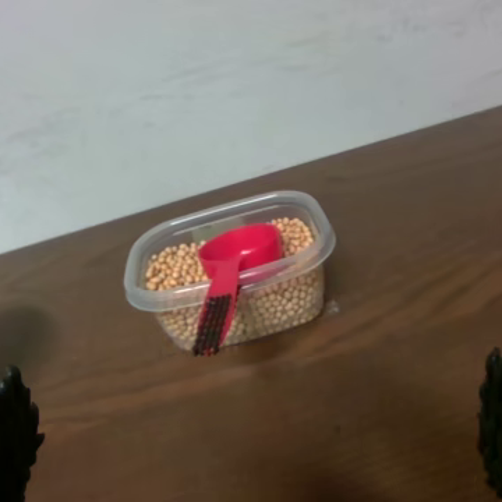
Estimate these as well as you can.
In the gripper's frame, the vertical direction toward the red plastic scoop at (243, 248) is down.
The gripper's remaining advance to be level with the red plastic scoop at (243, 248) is 25.0 centimetres.
